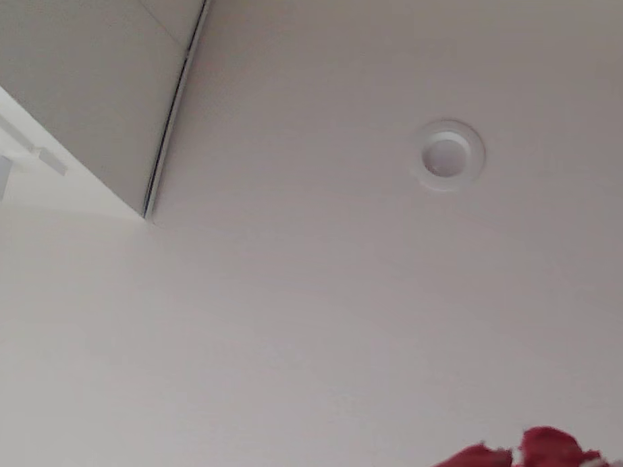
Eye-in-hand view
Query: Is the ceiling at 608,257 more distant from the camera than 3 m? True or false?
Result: false
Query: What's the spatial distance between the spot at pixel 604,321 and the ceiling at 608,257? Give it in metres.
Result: 0.12 m
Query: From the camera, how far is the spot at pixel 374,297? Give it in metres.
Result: 1.46 m
